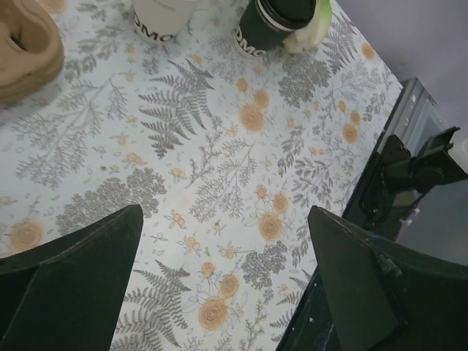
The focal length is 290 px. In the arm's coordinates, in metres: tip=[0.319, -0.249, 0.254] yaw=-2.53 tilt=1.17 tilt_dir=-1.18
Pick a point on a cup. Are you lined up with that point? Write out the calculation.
Cup: pixel (159, 18)
Spot straight below the gripper: (141, 232)
Offset right in the image ≈ -0.011 m, after correcting for the viewing angle (in raw pixels, the point is right of the landing spot)
Offset up in the image ≈ 0.251 m
Image right, in the arm's axes = (cos(yaw), sin(yaw)) = (cos(-2.53), sin(-2.53)) = (-0.819, -0.574)
Image up, in the arm's axes = (-sin(yaw), cos(yaw)) = (0.574, -0.819)
Move = offset right · image right + offset up · image up = -0.011 · (-0.819, -0.574) + 0.251 · (0.574, -0.819) = (0.153, -0.199) m
Target = tip + move = (0.319, -0.249) + (0.153, -0.199) = (0.472, -0.448) m
Length of the move = √(0.153² + (-0.199)²) = 0.251 m
Lined up (within 0.02 m)? 0.251 ≥ 0.02, so no
